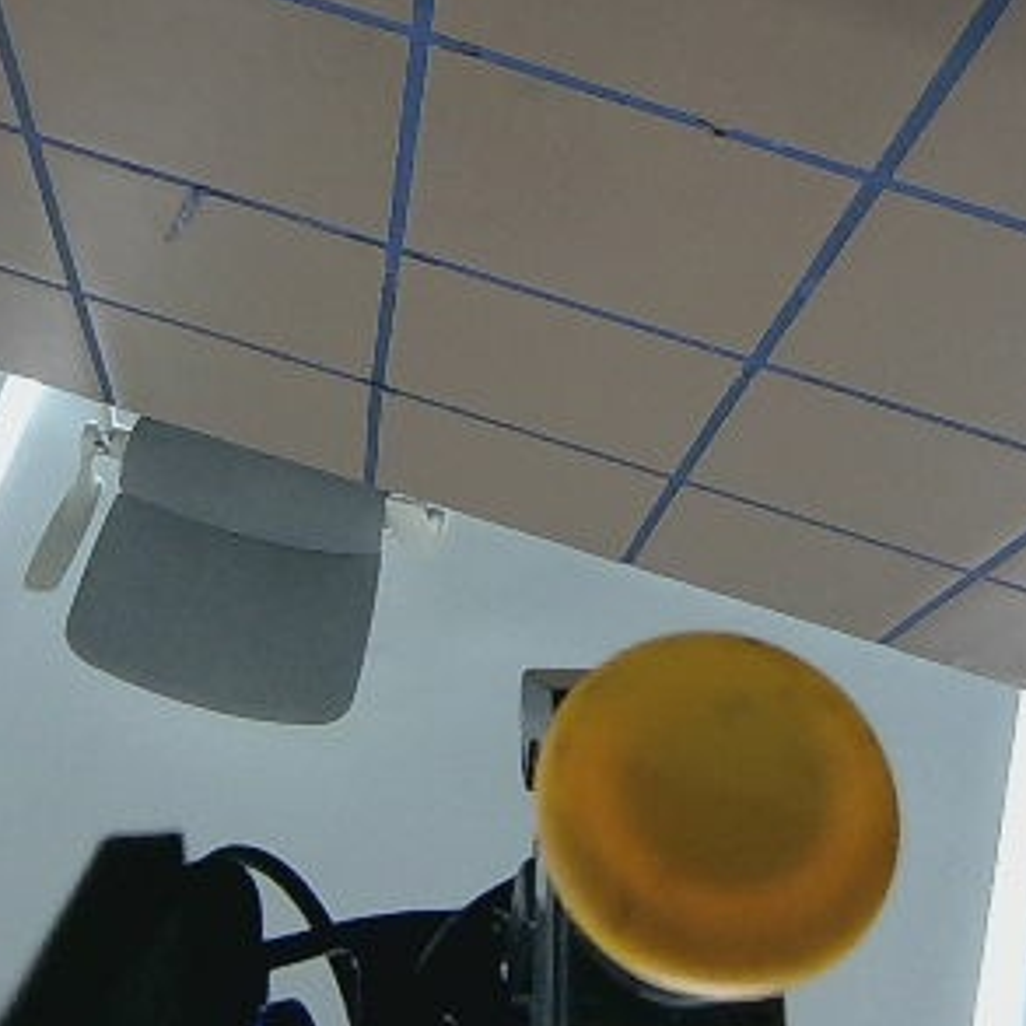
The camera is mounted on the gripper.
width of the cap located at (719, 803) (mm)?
41mm.

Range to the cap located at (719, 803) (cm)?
18.2cm.

